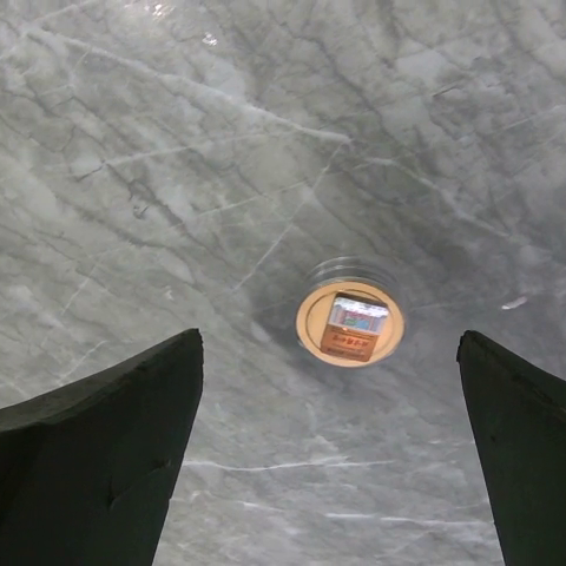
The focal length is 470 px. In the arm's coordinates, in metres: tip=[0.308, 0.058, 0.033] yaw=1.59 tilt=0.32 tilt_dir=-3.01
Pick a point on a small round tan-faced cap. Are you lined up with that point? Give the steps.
Small round tan-faced cap: pixel (350, 321)
Going straight down, the gripper lands at: (332, 321)
Gap right in the picture ≈ 0.007 m
Gap up in the picture ≈ 0.000 m
Picture right, in the arm's axes = (cos(yaw), sin(yaw)) = (cos(1.59), sin(1.59)) = (-0.019, 1.000)
Picture up, in the arm's axes = (-sin(yaw), cos(yaw)) = (-1.000, -0.019)
Move = gap right * picture right + gap up * picture up = 0.007 * (-0.019, 1.000) + 0.000 * (-1.000, -0.019) = (0.000, 0.007) m
New position = tip + move = (0.308, 0.058) + (0.000, 0.007) = (0.308, 0.065) m
Distance to move = sqrt(0.000^2 + 0.007^2) = 0.007 m
Lined up (within 0.02 m)? 0.007 < 0.02, so yes
